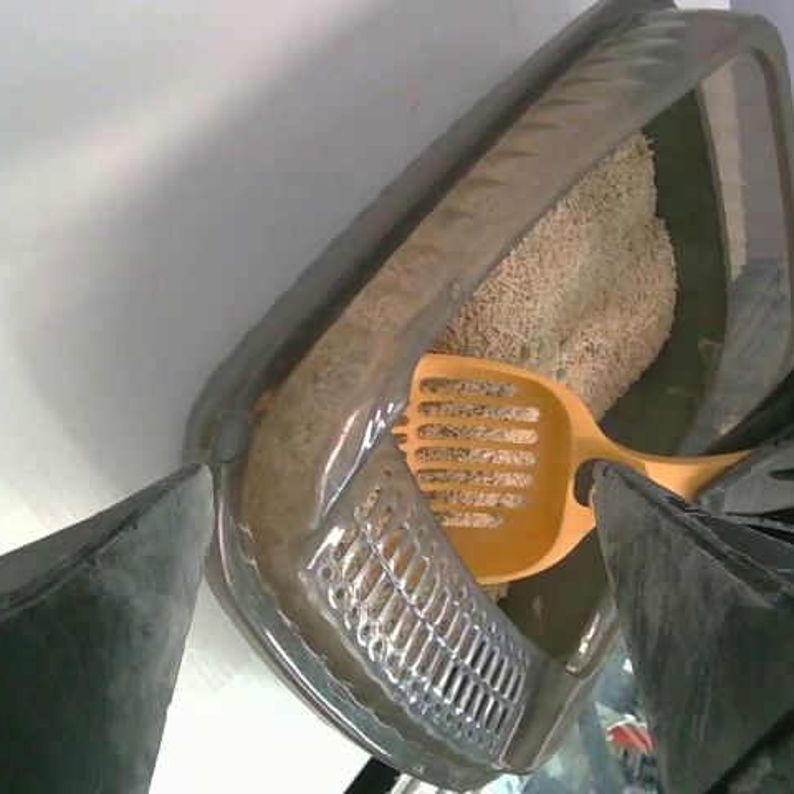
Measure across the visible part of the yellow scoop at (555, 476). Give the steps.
Actual size ≈ 8.3 cm
Edges: (517, 578), (583, 403)
Apparent size = √((583 − 517)² + (578 − 403)²) = 187 px
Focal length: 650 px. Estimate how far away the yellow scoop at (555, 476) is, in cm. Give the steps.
Distance = focal length × actual size / apparent size = 650 × 8.3 / 187 = 28.9 cm
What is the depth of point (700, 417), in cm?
41.3
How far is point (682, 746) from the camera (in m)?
0.103
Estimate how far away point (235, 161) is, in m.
0.229
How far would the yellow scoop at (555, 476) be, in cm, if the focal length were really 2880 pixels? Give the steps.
Distance = focal length × actual size / apparent size = 2880 × 8.3 / 187 = 127.8 cm
